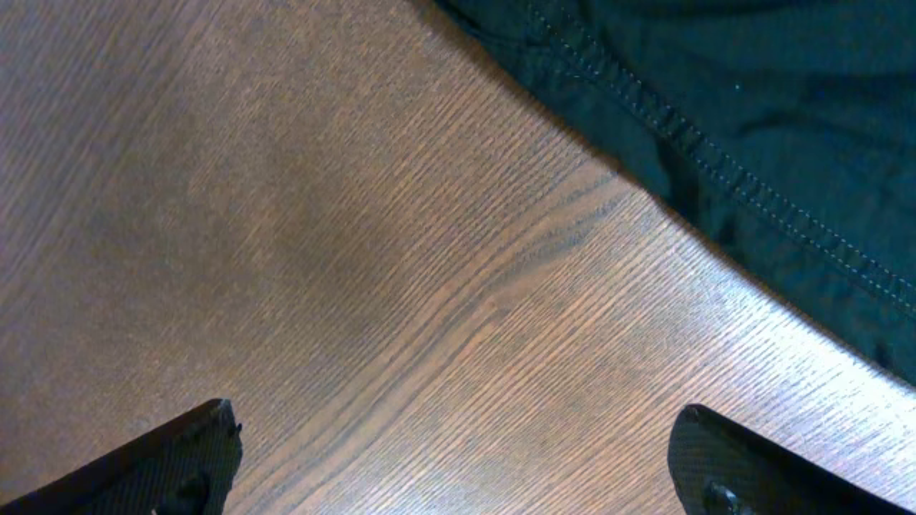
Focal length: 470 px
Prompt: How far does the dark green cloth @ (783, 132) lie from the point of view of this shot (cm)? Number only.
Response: 17.2

